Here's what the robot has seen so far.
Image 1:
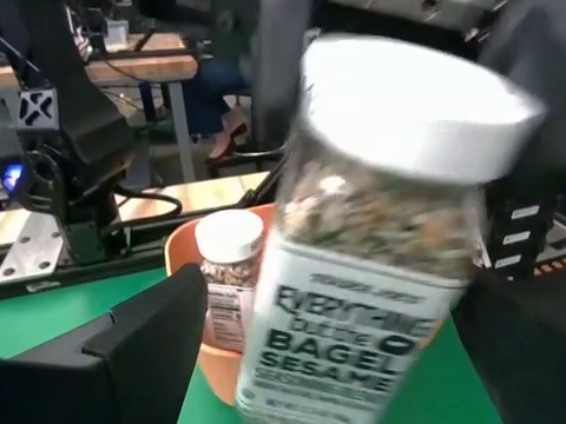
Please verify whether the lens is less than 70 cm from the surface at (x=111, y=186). Yes
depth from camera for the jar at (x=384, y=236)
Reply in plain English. About 8.1 cm from the camera.
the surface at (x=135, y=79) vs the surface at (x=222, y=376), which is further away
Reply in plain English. My answer is the surface at (x=135, y=79).
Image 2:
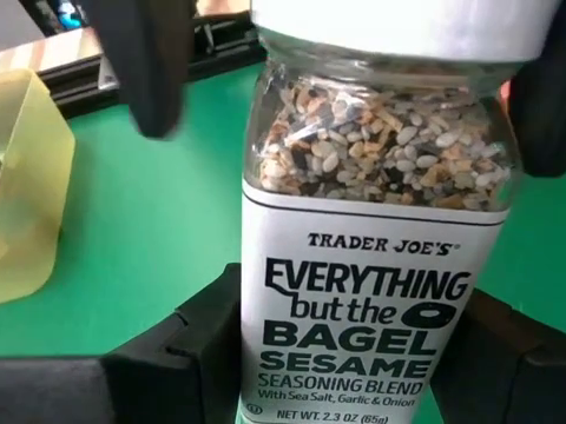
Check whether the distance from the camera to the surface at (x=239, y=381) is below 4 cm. No
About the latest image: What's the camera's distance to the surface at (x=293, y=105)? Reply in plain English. Depth: 5.9 cm.
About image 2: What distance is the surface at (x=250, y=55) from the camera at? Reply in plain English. 37.0 cm.
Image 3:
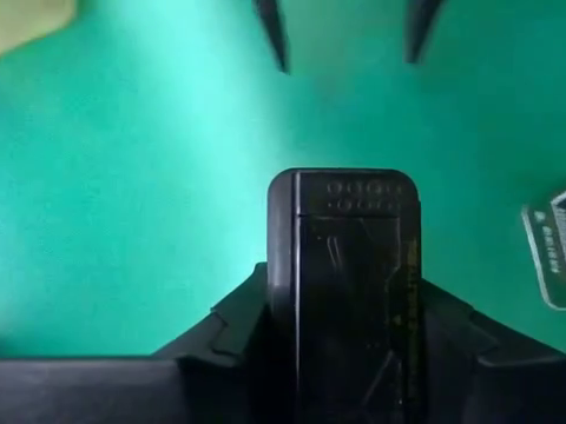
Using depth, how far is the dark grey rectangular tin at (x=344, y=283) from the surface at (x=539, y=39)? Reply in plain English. Just about 24.7 cm.
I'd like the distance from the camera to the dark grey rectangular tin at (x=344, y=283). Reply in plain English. I'd say 7.5 cm.
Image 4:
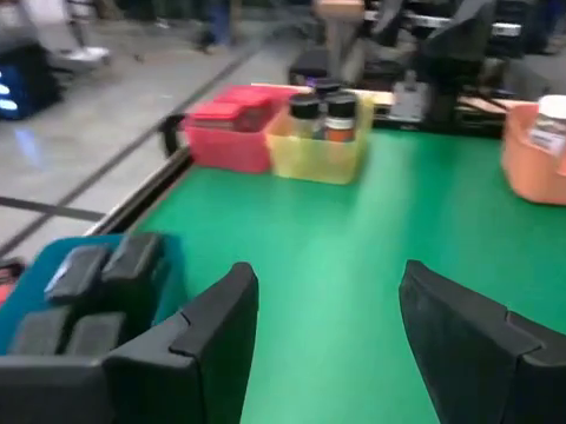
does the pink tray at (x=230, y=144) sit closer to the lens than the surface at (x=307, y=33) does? Yes
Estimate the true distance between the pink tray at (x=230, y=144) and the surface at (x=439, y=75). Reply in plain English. approx 34.3 cm
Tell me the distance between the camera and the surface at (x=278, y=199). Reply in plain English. I'd estimate 50.5 cm.
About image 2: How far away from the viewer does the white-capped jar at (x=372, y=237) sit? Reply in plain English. 6.1 cm.
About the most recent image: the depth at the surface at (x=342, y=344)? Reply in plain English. Maybe 32.5 cm.
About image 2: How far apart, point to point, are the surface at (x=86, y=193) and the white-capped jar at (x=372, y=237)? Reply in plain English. Best guess: 30.9 cm.
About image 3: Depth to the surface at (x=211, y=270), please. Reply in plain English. The depth is 24.2 cm.
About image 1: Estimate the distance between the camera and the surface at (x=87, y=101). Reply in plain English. The depth is 32.9 cm.
